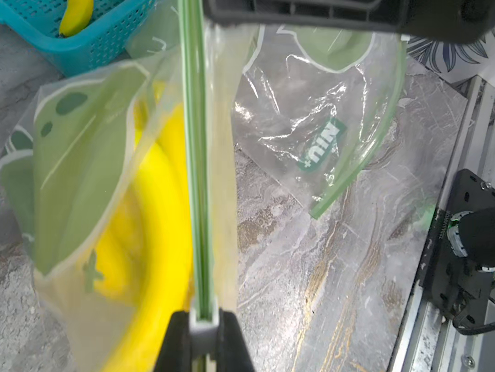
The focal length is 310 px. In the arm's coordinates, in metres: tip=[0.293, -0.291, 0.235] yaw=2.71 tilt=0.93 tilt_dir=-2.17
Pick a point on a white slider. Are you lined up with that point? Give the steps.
White slider: at (203, 330)
Spot straight below the gripper: (206, 330)
Error right in the picture ≈ -0.004 m
Error up in the picture ≈ 0.001 m
Picture right, in the arm's axes = (cos(yaw), sin(yaw)) = (cos(2.71), sin(2.71)) = (-0.908, 0.418)
Picture up, in the arm's axes = (-sin(yaw), cos(yaw)) = (-0.418, -0.908)
Move = error right · picture right + error up · picture up = -0.004 · (-0.908, 0.418) + 0.001 · (-0.418, -0.908) = (0.003, -0.003) m
Target = tip + move = (0.293, -0.291) + (0.003, -0.003) = (0.296, -0.294) m
Distance to move = √(0.003² + (-0.003)²) = 0.004 m
Lined up (within 0.02 m)? 0.004 < 0.02, so yes
